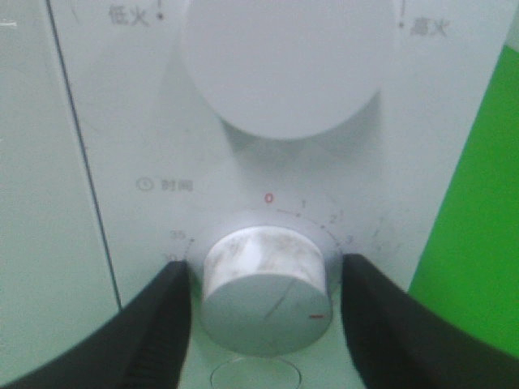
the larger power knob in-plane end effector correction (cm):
0.3 to the right, then 6.5 up
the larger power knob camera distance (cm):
7.1
